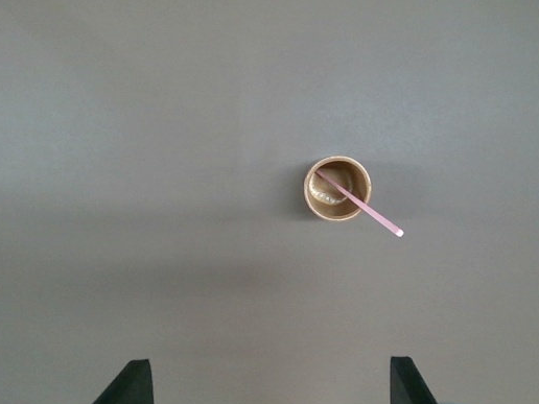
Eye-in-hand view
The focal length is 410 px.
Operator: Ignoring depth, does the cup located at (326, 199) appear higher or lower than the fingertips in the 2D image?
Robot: Higher
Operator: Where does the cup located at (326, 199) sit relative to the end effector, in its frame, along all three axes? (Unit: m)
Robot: Right by 0.06 metres, up by 0.04 metres, forward by 0.44 metres
